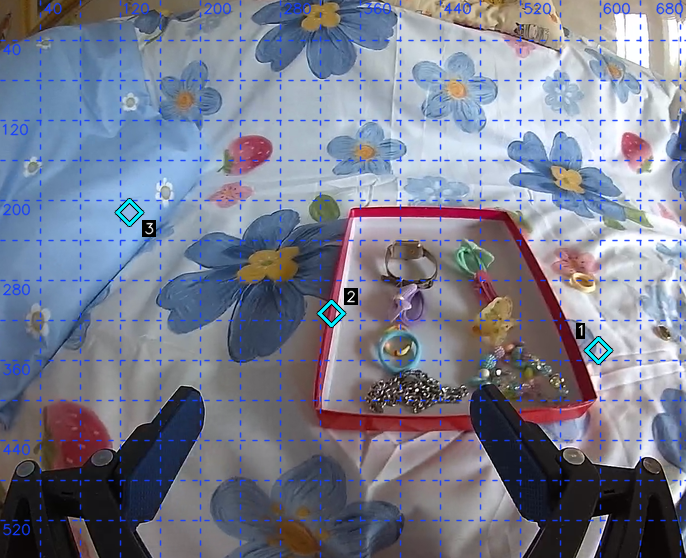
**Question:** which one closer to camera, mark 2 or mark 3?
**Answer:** Mark 2

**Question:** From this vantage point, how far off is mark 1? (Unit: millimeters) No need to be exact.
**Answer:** 240 millimetres

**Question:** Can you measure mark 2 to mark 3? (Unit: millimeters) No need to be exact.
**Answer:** 395 millimetres

